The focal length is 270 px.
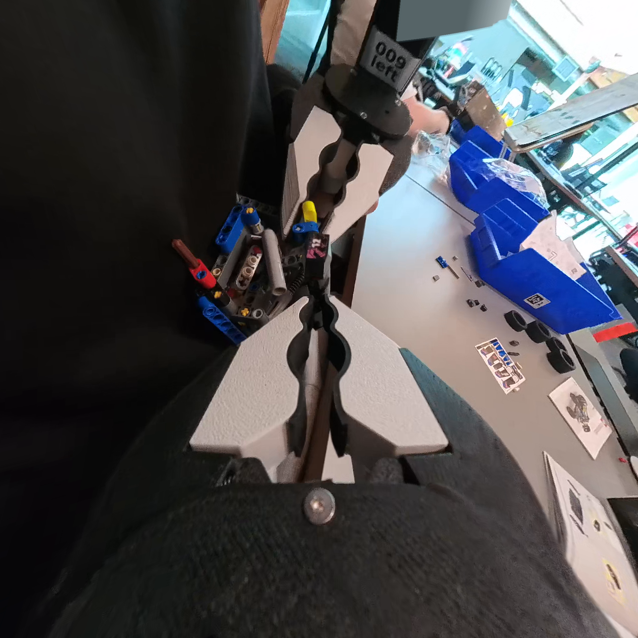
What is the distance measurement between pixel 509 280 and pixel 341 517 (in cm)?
65.0

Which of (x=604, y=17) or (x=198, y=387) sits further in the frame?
(x=604, y=17)

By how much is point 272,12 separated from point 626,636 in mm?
1026

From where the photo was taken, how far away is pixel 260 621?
0.038m

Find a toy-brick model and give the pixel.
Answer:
(255, 272)

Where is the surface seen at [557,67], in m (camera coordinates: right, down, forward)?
(3.674, -3.864, 4.120)

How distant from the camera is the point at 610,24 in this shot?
3756mm

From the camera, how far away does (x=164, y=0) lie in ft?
0.314

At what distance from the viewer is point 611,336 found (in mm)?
2541

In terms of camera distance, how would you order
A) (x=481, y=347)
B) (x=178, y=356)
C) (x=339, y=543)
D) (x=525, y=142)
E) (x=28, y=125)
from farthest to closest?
(x=525, y=142) > (x=481, y=347) > (x=178, y=356) > (x=28, y=125) > (x=339, y=543)

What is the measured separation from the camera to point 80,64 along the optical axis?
0.249 ft

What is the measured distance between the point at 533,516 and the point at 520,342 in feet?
1.847

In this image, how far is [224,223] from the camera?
0.515 feet

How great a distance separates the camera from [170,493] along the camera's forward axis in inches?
2.16

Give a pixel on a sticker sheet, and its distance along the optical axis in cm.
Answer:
(500, 366), 42.4 cm

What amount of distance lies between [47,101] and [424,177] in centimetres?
84.9

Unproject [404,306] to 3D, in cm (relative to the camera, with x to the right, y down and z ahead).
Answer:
(12.2, -1.8, 38.3)

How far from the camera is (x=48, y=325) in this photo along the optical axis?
0.089 metres

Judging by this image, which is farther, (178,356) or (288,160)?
(288,160)
